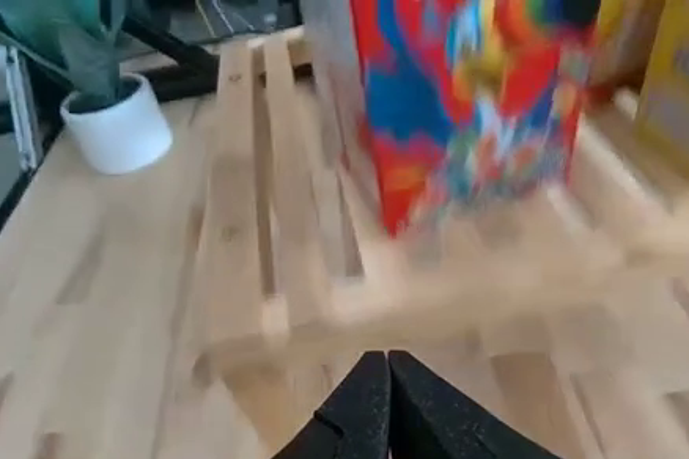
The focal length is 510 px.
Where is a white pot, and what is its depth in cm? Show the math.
Position in the image: (121, 134)
Opposite edges: (77, 143), (157, 107)
Size in the image = √((157 − 77)² + (143 − 107)²) = 88 px
Real size ≈ 9.5 cm
Distance = focal length × real size / size in the image = 510 × 9.5 / 88 = 55.1 cm
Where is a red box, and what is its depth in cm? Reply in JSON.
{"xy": [453, 76], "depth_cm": 14.4}
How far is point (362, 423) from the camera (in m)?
0.071
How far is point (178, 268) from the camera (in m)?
0.452
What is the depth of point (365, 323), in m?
0.167
